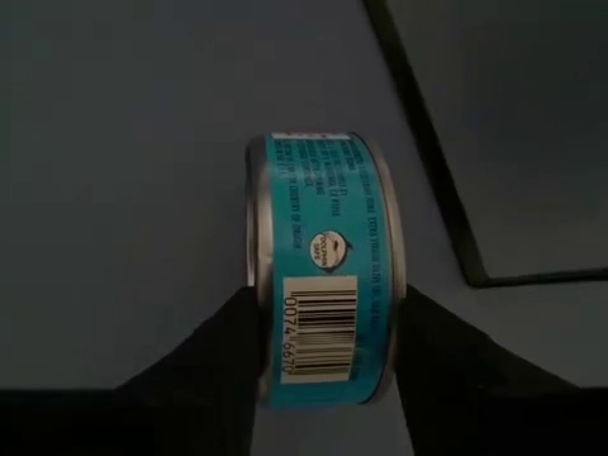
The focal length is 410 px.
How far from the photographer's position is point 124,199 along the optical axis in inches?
6.49

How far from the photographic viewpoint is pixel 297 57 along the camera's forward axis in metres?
0.190

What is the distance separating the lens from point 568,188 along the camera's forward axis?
0.683 feet

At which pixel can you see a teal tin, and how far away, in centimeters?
[326, 259], 9.2 centimeters

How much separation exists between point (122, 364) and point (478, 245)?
16.1 centimetres

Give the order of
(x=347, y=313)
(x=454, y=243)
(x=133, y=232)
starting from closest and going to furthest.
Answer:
(x=347, y=313)
(x=133, y=232)
(x=454, y=243)

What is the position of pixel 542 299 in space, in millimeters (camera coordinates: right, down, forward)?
(110, 33, 196)

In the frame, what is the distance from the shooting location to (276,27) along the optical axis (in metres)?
0.190

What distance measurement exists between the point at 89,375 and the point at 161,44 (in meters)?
0.141

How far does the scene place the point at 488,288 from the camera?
0.629 feet

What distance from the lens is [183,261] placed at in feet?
0.545

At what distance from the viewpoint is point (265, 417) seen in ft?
0.536

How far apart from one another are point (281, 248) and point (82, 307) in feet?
0.350

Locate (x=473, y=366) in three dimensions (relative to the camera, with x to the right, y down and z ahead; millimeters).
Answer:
(26, 22, 66)

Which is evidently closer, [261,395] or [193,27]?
[261,395]

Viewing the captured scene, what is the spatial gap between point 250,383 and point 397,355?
3.2cm

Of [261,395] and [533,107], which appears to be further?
[533,107]

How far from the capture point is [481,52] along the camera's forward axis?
210 mm
